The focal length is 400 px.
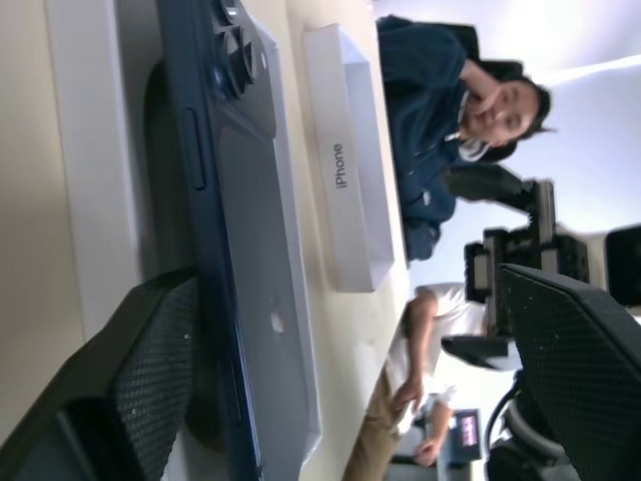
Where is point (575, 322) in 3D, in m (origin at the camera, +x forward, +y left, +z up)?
(0.070, -0.045, -0.014)

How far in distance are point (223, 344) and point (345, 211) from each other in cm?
23.3

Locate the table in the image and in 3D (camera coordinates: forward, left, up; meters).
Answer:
[346, 346], at (0.314, -0.020, -0.081)

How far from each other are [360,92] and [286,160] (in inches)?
8.09

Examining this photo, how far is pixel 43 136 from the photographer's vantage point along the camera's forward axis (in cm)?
8.6

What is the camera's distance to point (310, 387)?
0.21 meters

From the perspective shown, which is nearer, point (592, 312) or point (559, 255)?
point (592, 312)

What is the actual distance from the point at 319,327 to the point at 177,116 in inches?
7.90

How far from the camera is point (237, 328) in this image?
88 millimetres

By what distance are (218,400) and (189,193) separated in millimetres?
46

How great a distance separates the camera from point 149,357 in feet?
0.21

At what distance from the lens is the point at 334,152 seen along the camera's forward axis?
1.007 ft

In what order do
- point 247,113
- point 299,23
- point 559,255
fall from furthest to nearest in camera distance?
point 299,23, point 559,255, point 247,113

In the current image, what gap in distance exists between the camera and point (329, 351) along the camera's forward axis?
0.28m

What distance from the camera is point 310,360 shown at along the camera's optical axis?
212mm

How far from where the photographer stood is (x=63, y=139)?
0.298 feet

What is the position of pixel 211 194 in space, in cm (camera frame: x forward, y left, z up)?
(8.6, 2.4, 1.1)

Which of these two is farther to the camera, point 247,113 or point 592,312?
point 247,113
